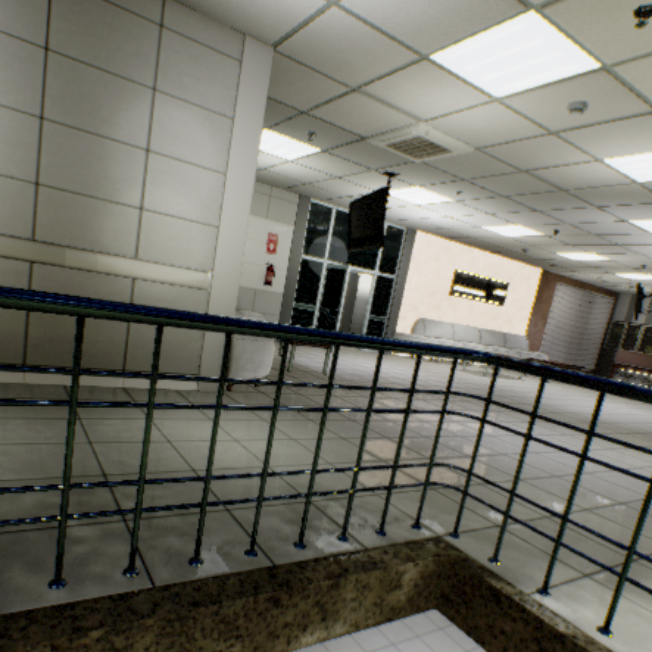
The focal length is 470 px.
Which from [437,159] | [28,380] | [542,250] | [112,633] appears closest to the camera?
[112,633]

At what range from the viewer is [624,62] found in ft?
13.7

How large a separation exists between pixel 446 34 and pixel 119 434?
3931 mm

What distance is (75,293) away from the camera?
156 inches

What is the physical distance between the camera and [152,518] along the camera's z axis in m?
2.00

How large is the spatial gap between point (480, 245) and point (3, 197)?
39.3 ft

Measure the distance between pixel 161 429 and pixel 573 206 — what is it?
25.5 feet

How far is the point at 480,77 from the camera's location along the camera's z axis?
4.68m

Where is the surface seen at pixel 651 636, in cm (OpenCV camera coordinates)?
(131, 127, 188)

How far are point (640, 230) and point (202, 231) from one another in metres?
8.31

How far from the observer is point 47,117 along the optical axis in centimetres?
372

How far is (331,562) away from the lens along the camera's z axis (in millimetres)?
1941

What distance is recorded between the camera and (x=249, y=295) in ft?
34.2

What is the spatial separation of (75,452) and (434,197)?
8076 mm

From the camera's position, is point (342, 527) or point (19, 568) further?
point (342, 527)

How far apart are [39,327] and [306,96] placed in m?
3.81

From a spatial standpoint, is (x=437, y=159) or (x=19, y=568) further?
(x=437, y=159)

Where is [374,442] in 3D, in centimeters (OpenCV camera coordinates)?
(40, 102, 399)

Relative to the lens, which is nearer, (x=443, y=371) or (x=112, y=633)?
(x=112, y=633)

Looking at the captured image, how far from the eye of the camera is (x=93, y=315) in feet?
4.66

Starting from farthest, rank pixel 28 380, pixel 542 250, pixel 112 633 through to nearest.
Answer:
pixel 542 250 > pixel 28 380 > pixel 112 633

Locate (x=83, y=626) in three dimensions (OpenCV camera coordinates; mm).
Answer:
(-748, 926, 1290)

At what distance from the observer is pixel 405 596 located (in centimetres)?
210
